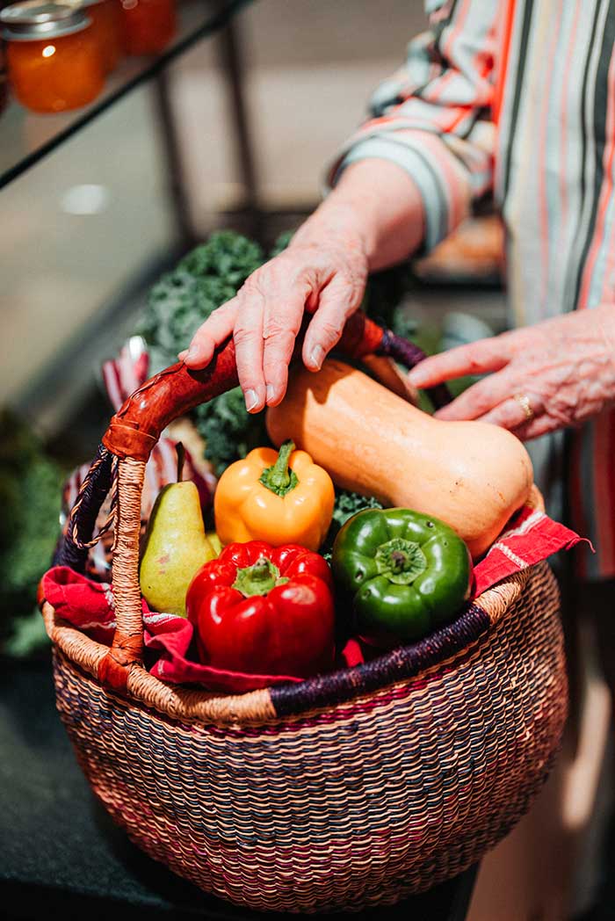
* **width (the leafy green vegetable @ (207, 295)):** 211 mm
* **the red bell pepper @ (264, 611) est. width:** 88 mm
* **the butternut squash @ (404, 452) / the woven basket @ (313, 741) distance:** 212 mm
* **the woven basket @ (313, 741) span across:** 333 mm
* **the red bell pepper @ (264, 611) depth:** 801 mm
* **deeper of the leafy green vegetable @ (207, 295) and the butternut squash @ (404, 452):** the leafy green vegetable
